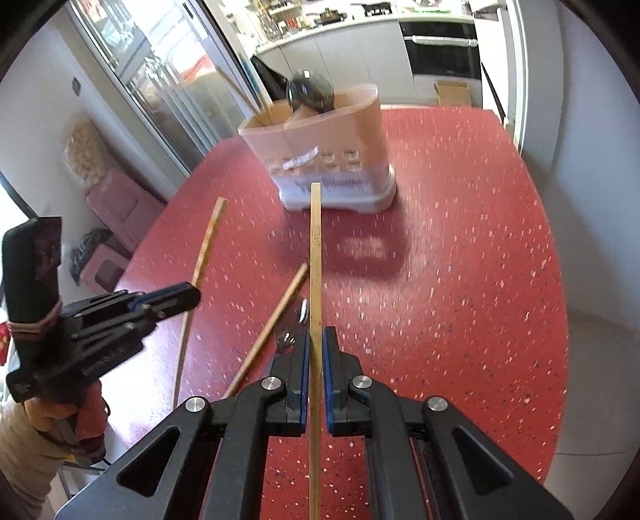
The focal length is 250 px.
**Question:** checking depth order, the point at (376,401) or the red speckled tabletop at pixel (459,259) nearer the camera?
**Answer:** The point at (376,401) is closest.

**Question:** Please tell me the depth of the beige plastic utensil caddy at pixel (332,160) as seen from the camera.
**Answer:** Its depth is about 8.9 inches.

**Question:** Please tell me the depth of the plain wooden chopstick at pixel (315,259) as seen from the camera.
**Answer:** Close to 5.3 inches.

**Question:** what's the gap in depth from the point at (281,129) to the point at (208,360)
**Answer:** Roughly 1.4 inches.

